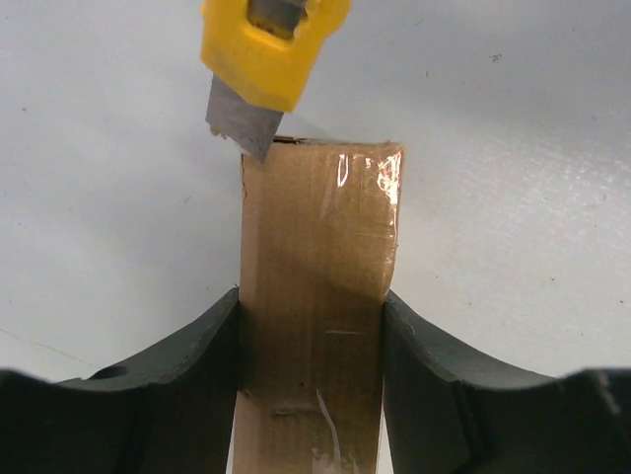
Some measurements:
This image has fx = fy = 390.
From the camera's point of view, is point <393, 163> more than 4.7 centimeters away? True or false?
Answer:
true
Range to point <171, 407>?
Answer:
6.9 centimeters
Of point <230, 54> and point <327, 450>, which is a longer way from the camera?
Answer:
point <327, 450>
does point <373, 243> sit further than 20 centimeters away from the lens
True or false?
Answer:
false
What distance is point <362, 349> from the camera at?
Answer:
11.9 centimeters
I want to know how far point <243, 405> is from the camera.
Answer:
12.6 centimeters
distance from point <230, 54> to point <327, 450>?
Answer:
11.6 centimeters
